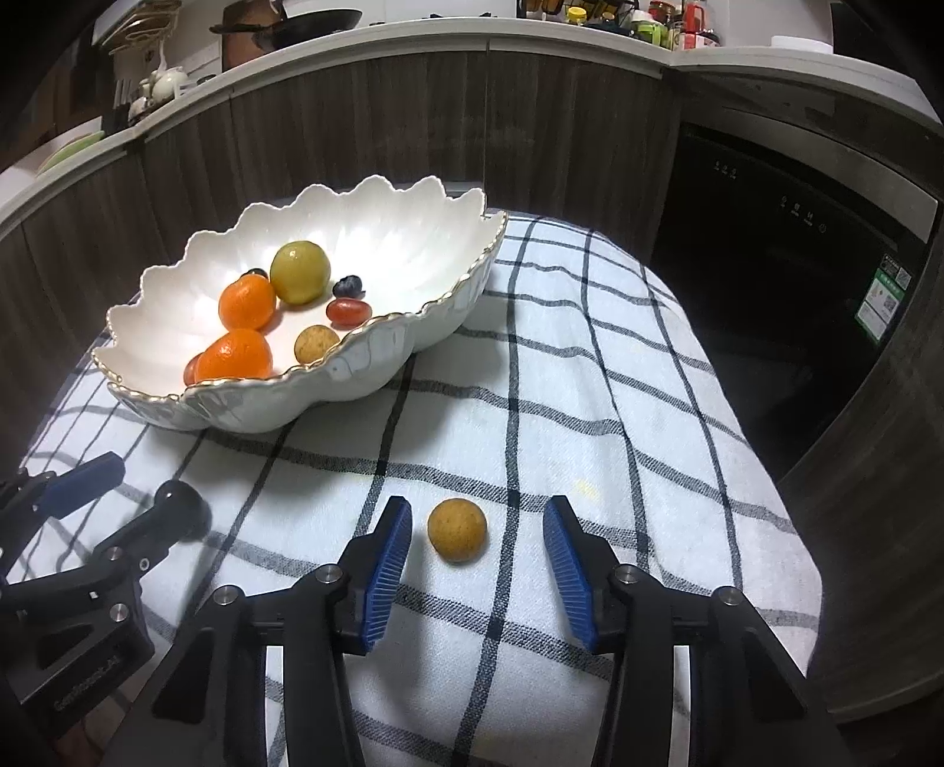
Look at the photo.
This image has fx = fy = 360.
**From this photo, how wide is the tan round fruit at (458, 530), in cm? Just the number.**
2.2

**distance from camera to the tan round fruit at (458, 530), in cm? Just the number.**
12.0

